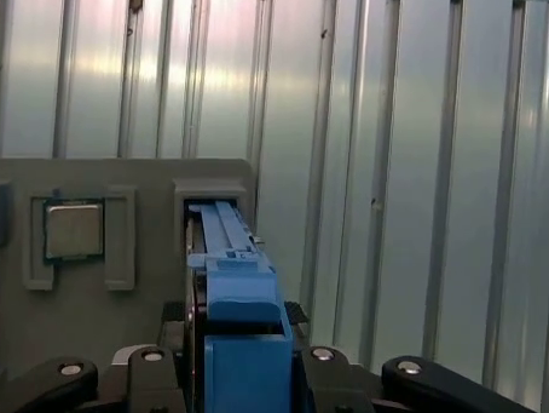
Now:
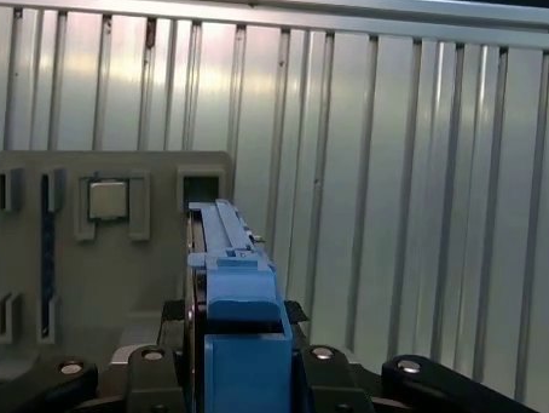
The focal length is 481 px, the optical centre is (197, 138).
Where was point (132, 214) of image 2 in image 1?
[109, 253]
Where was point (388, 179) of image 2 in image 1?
[477, 201]
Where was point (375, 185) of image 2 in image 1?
[458, 209]
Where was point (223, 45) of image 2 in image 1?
[240, 8]
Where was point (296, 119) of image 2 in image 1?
[346, 115]
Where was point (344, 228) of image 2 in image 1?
[413, 270]
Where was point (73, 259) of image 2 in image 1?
[23, 318]
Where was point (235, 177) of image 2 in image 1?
[258, 198]
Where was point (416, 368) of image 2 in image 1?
on the gripper
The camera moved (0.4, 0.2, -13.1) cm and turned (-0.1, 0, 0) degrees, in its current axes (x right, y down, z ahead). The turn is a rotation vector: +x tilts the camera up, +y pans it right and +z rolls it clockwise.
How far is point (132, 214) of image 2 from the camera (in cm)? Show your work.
Same point in image 1: (109, 253)
Lens distortion: small
Without the rotation = (109, 253) rotated by (0.1, 0, 0) degrees = (109, 252)
Parallax in y = 252 - 214 = 38 px
Pixels from centre = 252 - 138 = 114 px
Depth = (focal length * move down - pixels from centre * move ahead) / parallax = (481 * 0.2 - 114 * (-13.1)) / 38 = (96.2 - (-1493.4)) / 38 = 1589.6 / 38 = 41.8 cm
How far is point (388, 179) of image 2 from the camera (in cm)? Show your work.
Same point in image 1: (477, 201)
Lens distortion: small
Without the rotation = (477, 201) rotated by (0.1, 0, 0) degrees = (477, 200)
Parallax in x = 477 - 388 = 89 px
Pixels from centre = 477 - 197 = 280 px
Depth = (focal length * move right - pixels from centre * move ahead) / parallax = (481 * 0.4 - 280 * (-13.1)) / 89 = (192.4 - (-3668)) / 89 = 3860.4 / 89 = 43.4 cm
